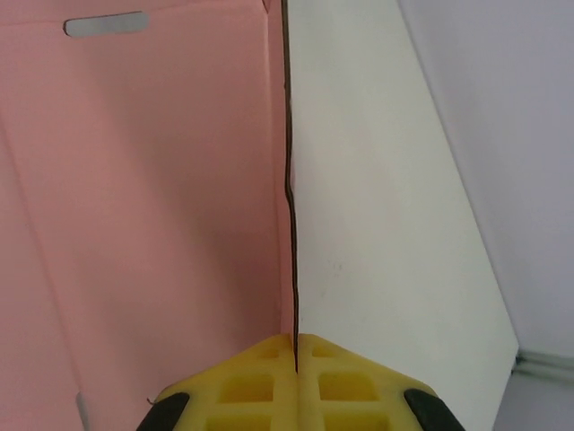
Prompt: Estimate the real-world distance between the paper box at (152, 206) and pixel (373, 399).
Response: about 16.4 centimeters

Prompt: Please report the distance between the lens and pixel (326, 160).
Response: about 29.8 centimeters

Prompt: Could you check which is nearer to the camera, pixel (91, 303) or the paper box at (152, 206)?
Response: pixel (91, 303)

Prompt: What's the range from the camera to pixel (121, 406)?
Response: about 17.5 centimeters

